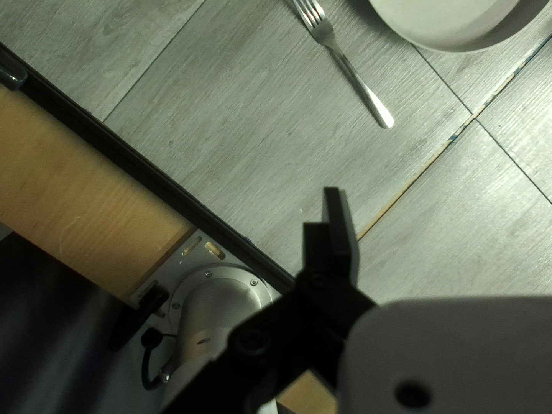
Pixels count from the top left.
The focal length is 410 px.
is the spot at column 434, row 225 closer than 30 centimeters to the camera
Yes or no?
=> No
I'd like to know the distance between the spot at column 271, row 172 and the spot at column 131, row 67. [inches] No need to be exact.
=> 7 inches
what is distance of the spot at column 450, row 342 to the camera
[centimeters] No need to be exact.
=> 7 centimeters
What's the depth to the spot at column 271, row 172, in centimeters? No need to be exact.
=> 48 centimeters
